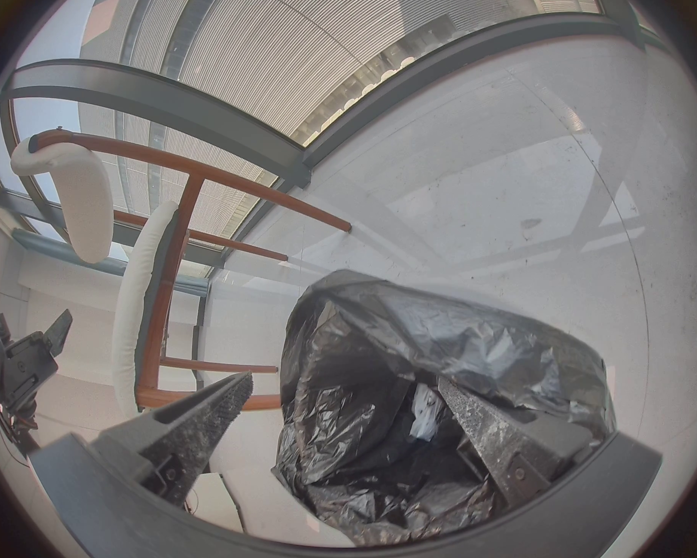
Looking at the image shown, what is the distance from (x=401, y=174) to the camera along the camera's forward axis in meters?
0.439

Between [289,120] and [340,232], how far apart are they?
0.564m

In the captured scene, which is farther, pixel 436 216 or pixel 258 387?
pixel 258 387

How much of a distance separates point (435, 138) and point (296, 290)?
611mm

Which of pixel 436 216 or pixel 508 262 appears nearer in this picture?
pixel 508 262

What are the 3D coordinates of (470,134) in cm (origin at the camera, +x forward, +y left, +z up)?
(33.3, -27.0, 32.0)

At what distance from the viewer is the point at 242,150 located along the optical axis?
0.572 metres

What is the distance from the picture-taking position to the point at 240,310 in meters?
1.075

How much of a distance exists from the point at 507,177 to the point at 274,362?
0.867m

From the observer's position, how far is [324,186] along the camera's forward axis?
2.218ft

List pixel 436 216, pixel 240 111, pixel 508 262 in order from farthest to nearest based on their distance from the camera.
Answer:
pixel 240 111, pixel 436 216, pixel 508 262

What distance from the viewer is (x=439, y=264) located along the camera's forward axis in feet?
1.120

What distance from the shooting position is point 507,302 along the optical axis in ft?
0.844

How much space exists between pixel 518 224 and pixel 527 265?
7.2 cm

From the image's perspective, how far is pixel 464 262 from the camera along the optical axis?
0.315 m

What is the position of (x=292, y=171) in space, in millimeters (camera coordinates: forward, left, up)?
(715, 224, 432)

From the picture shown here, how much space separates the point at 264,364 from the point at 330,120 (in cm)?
105.0

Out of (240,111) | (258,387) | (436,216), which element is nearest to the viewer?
(436,216)

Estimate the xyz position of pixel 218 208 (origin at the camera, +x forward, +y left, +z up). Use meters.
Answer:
(1.100, 0.851, 0.461)

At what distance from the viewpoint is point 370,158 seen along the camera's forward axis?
52.9cm

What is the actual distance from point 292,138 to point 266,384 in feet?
3.438

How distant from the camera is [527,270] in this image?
0.243 meters

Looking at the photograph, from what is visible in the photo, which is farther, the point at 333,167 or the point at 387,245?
the point at 333,167
